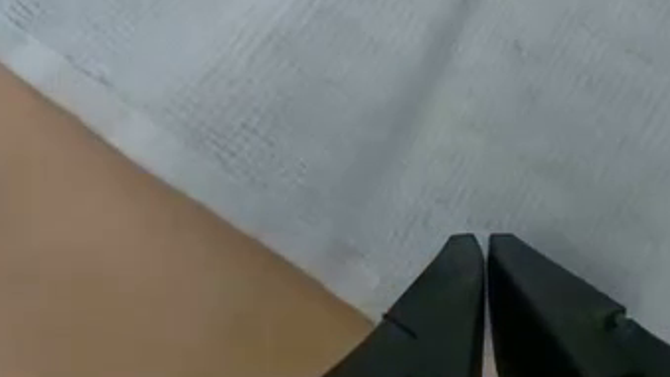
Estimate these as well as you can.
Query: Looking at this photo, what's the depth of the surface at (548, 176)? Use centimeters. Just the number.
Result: 11.0
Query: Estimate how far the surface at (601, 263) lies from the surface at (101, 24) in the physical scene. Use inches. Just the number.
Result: 3.7
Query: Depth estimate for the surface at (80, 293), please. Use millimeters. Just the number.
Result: 108
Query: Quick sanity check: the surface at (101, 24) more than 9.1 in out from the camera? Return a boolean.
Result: false
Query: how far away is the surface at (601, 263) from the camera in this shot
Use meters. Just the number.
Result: 0.109
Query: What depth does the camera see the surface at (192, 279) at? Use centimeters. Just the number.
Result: 10.9
